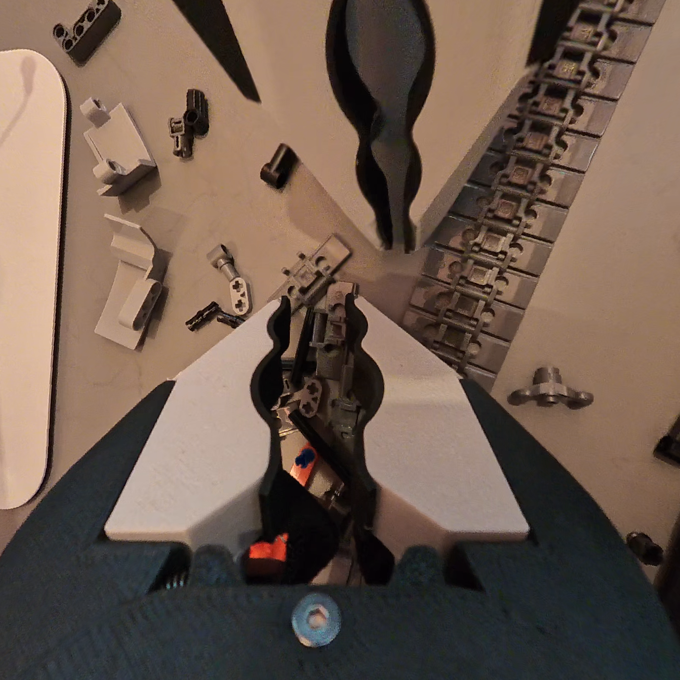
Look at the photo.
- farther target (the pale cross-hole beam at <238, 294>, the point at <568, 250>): The pale cross-hole beam at <238, 294>.
